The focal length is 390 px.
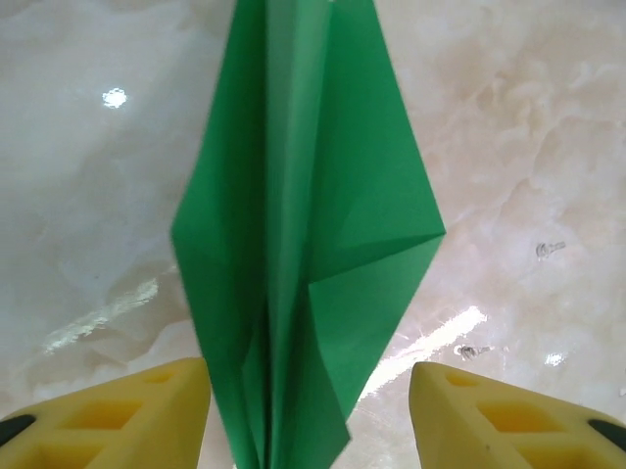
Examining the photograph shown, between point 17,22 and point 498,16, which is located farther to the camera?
point 498,16

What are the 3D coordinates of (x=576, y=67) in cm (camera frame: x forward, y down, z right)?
(16.0, -6.9, 10.9)

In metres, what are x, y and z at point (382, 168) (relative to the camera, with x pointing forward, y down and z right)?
(0.119, -0.020, 0.021)

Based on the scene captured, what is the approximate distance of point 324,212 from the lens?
0.117m

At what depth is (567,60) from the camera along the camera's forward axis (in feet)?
0.523

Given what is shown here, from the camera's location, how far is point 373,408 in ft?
0.488

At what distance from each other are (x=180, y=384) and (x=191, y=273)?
3.4 cm

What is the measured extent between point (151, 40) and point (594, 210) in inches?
7.34

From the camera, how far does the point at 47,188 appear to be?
0.123 m

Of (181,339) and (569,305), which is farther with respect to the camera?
(569,305)

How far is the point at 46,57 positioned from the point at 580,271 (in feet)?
0.713

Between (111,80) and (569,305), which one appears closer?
(111,80)

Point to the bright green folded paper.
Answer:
[304,216]

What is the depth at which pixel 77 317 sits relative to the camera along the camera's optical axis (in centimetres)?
12.7

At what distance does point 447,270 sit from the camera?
0.501 ft

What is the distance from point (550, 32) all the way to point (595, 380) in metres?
0.149

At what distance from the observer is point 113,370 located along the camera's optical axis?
0.425 ft

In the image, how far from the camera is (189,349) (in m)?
0.134
